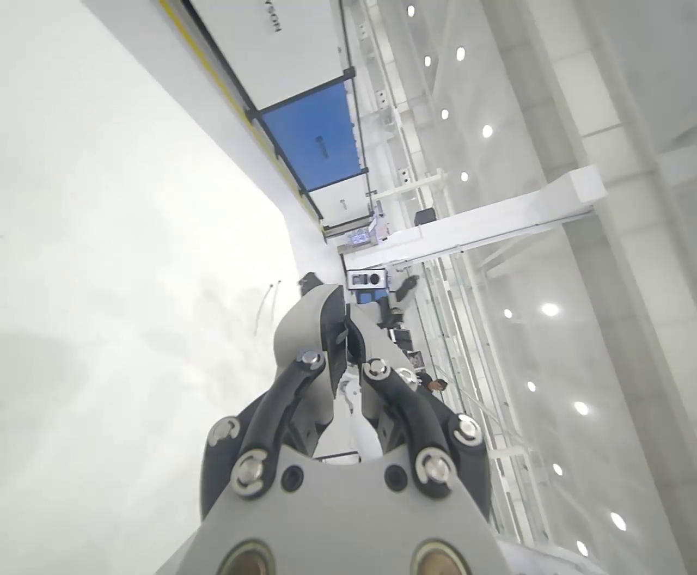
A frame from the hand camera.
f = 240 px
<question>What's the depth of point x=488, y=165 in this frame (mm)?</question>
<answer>About 3650 mm</answer>
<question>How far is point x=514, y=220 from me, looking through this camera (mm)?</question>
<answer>About 3001 mm</answer>
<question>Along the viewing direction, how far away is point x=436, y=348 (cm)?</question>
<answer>About 454.7 cm</answer>
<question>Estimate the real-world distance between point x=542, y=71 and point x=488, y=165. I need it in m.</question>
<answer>About 1.071 m</answer>
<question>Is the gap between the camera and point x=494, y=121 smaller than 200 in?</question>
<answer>Yes</answer>
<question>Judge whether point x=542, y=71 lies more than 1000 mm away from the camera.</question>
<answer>Yes</answer>
